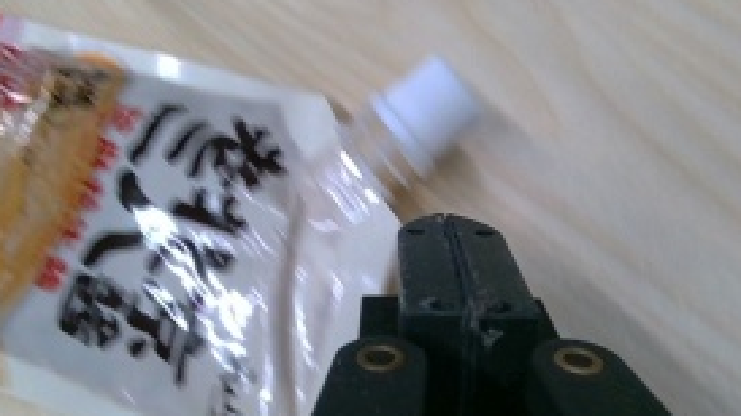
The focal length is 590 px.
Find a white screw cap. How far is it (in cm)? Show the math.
Position in the image: (428, 106)
Endpoints: (406, 79), (453, 145)
Span in pixels = √((453 - 406)² + (145 - 79)²) = 81 px
Actual span ≈ 1.9 cm
Distance = focal length × actual span / span in pixels = 590 × 1.9 / 81 = 13.8 cm
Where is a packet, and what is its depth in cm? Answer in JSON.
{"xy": [106, 225], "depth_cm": 14.6}
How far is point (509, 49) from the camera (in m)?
0.148
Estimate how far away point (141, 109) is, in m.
0.155
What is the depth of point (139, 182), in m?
0.148
